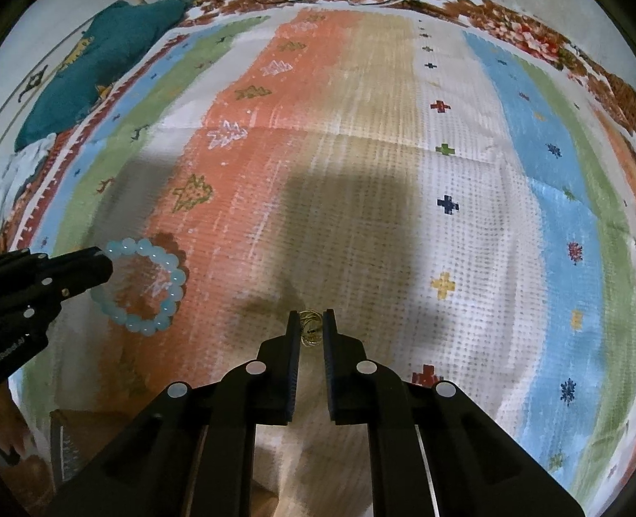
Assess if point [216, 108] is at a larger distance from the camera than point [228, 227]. yes
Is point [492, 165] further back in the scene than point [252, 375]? yes
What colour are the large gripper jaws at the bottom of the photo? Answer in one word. Black
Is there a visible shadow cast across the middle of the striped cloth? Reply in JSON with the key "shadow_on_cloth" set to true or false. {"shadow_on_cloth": true}
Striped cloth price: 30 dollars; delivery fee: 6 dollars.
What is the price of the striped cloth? 30 dollars
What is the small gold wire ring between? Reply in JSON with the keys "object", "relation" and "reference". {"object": "small gold wire ring", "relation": "between", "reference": "the tips of the two black gripper jaws"}
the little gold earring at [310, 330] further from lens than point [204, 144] no
